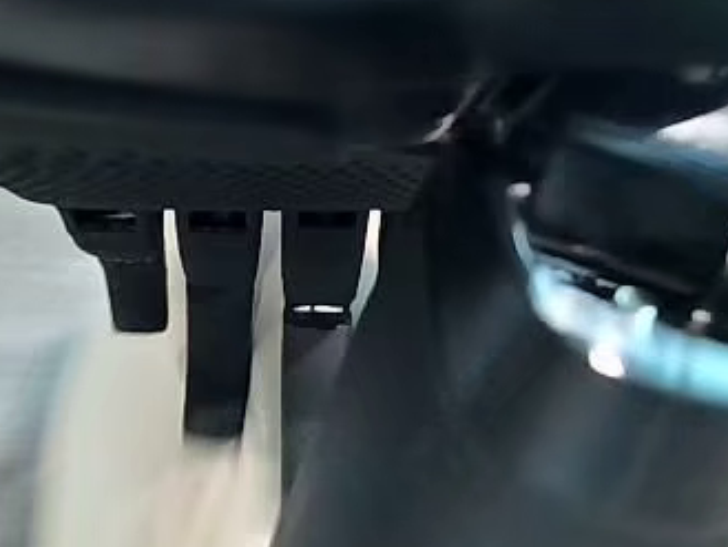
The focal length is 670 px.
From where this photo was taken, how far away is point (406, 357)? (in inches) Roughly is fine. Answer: 3
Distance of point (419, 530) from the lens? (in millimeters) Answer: 82
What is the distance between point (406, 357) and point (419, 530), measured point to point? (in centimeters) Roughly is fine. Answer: 2
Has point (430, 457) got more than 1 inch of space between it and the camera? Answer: yes
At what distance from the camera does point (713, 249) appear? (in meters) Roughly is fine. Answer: 0.07
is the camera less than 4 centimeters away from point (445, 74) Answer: no
